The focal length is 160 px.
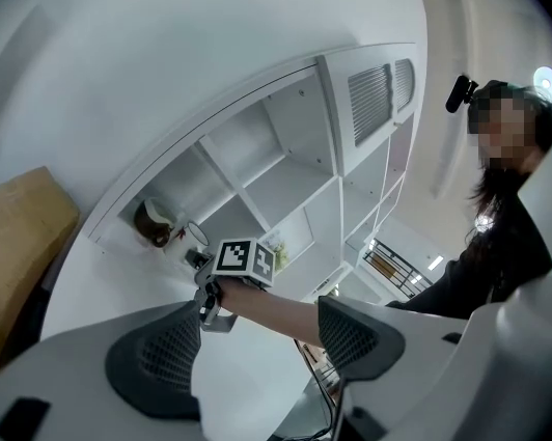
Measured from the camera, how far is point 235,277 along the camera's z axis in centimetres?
24.8

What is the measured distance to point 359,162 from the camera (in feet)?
1.443

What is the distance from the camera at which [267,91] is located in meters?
0.214

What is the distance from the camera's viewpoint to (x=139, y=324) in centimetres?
4.0

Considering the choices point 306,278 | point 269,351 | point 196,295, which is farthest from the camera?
point 306,278

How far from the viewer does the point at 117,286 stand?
162mm

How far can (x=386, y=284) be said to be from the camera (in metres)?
3.765

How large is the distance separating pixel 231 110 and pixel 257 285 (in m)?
0.277

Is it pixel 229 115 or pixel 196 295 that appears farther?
pixel 196 295

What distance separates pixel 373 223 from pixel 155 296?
1.123 metres

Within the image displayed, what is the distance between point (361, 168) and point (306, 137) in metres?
0.487

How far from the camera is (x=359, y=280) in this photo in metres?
4.295

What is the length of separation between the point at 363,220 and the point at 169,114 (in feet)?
2.844

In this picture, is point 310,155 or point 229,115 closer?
point 229,115

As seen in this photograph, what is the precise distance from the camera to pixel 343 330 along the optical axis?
65mm

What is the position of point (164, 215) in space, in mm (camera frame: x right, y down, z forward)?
(-256, -14, 309)

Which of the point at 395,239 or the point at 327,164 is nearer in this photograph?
the point at 327,164

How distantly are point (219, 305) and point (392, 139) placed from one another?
3.690 ft

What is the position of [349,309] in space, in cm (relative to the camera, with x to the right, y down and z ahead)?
(3.6, 4.2, 6.6)

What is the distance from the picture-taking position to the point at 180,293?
0.969ft

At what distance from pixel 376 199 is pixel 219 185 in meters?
0.790

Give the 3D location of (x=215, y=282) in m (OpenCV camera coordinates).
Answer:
(-0.098, 0.102, 0.232)

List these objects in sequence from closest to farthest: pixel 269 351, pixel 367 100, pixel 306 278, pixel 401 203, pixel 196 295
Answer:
pixel 196 295 → pixel 367 100 → pixel 269 351 → pixel 306 278 → pixel 401 203
